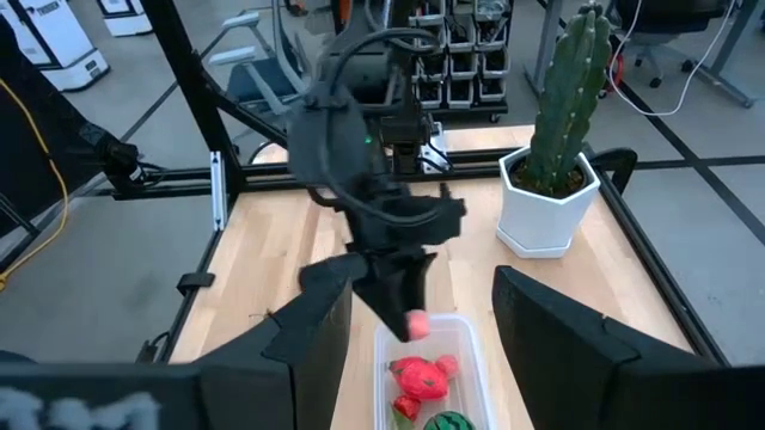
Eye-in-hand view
Is the red strawberry seen at (408, 405) at a distance of less than 0.5 metres from the tips of the gripper fingers?

yes

